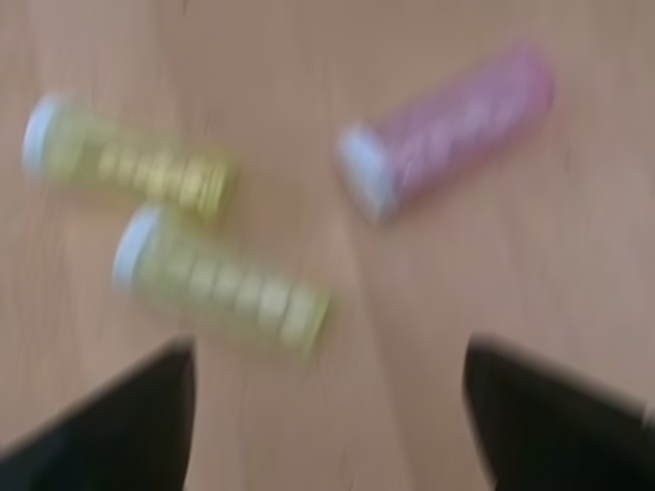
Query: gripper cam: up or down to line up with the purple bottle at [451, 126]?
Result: up
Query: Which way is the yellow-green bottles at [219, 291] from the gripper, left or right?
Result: left
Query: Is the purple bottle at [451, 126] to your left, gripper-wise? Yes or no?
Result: no
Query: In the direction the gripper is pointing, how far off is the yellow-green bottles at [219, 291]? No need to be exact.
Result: ~6cm
